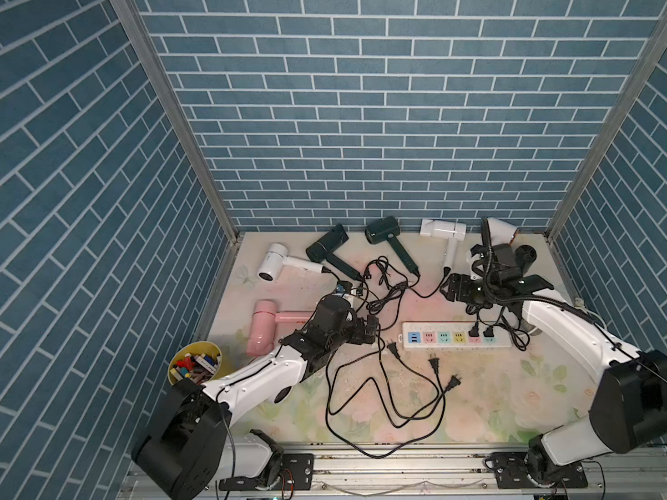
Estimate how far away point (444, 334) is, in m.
0.946
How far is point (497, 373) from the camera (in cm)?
90.7
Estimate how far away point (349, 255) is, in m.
1.170
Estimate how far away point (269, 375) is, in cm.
53.3
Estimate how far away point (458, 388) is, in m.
0.877
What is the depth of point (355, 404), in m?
0.855
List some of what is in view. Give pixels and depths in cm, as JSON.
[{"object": "dark green slim hair dryer", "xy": [321, 251], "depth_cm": 111.8}]
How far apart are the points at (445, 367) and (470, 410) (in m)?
0.121
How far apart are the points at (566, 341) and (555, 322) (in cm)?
3.2
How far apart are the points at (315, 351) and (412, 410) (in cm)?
35.8
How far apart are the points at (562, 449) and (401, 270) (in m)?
0.653
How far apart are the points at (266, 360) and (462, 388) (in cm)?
54.3
